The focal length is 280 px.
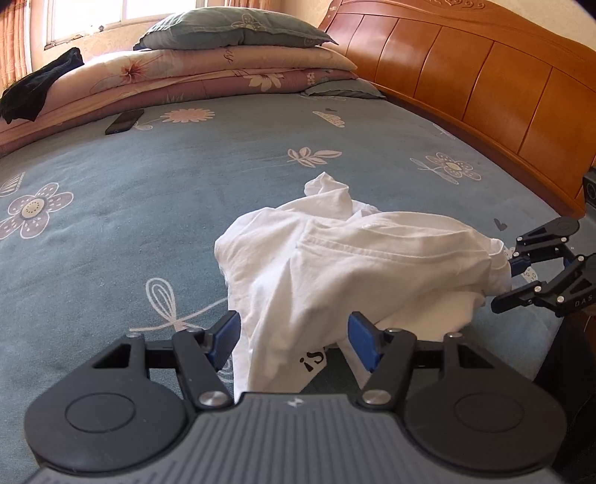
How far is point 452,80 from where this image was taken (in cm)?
81.7

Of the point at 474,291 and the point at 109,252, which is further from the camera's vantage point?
the point at 109,252

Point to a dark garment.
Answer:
(40, 81)

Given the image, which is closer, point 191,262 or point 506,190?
point 191,262

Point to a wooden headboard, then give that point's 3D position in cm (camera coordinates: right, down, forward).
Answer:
[483, 85], at (70.2, -61.5, 71.3)

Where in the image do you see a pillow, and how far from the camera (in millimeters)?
[238, 29], 692 millimeters

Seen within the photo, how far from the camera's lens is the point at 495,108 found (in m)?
0.705

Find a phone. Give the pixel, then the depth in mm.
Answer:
(124, 121), 610 mm

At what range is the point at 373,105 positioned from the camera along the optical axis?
98.5cm

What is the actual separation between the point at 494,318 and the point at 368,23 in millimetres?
1543

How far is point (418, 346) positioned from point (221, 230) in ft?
0.958

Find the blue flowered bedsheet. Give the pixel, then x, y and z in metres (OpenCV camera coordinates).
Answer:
(149, 186), at (-0.233, -0.104, 0.394)

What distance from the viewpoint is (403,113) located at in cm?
97.1

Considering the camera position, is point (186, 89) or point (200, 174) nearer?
point (200, 174)

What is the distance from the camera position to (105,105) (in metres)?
0.632

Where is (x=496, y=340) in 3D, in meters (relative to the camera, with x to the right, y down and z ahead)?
(0.250, 0.110, 0.265)

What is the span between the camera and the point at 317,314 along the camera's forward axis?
0.168 metres

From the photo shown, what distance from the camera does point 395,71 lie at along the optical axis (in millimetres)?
1033

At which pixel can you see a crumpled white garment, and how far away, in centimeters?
(372,253), 17.8 centimeters

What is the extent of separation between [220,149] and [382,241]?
436 millimetres

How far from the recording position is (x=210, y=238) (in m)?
0.328

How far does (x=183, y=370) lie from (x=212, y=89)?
979 mm

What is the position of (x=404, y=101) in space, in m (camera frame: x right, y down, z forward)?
(0.486, -0.665, 1.035)
